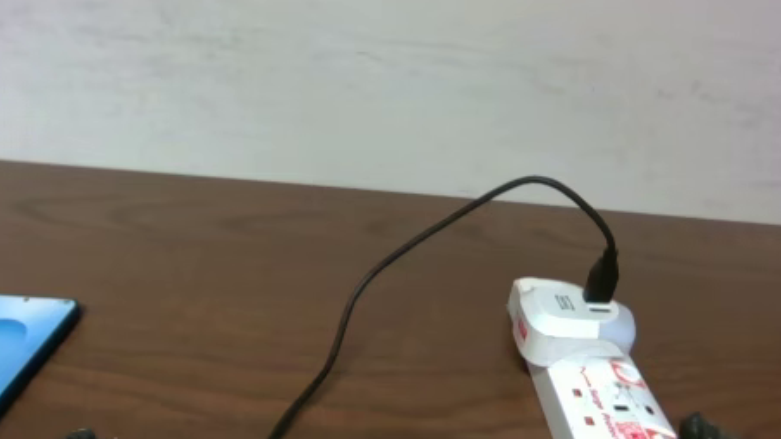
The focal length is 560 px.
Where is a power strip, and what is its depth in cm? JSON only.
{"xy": [614, 436], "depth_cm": 29.2}
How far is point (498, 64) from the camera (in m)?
0.553
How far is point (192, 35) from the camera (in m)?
0.540
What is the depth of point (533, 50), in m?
0.546
